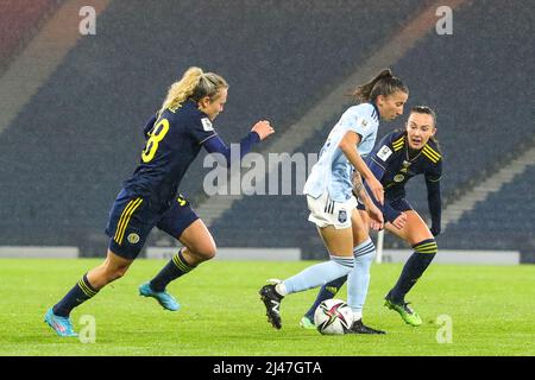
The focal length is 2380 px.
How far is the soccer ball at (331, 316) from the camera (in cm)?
1629.7
